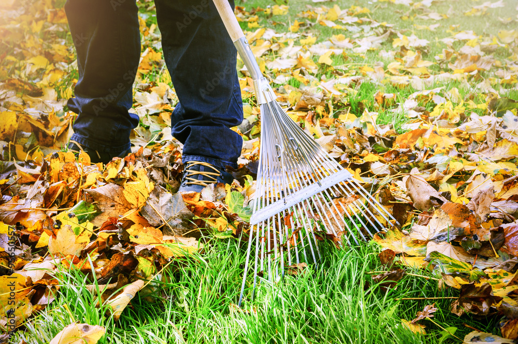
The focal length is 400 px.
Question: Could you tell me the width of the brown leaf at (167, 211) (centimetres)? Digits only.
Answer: 12.2

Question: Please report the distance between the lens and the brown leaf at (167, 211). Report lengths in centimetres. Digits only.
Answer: 93.9

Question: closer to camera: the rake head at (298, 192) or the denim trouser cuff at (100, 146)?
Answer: rake head

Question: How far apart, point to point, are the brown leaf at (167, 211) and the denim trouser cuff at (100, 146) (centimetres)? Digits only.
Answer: 50.8

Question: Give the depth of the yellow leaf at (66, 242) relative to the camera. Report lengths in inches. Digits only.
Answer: 33.5

